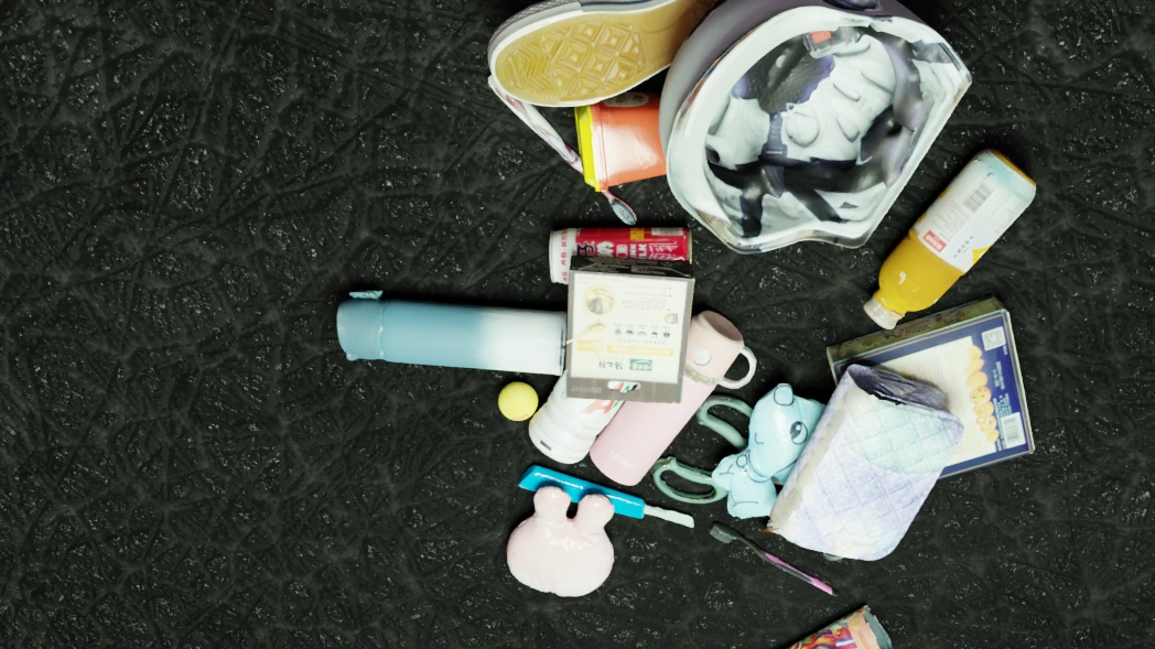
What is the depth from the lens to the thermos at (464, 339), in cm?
99.2
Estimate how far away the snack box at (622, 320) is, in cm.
94.0
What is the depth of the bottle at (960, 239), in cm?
95.7
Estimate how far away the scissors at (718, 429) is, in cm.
110.1
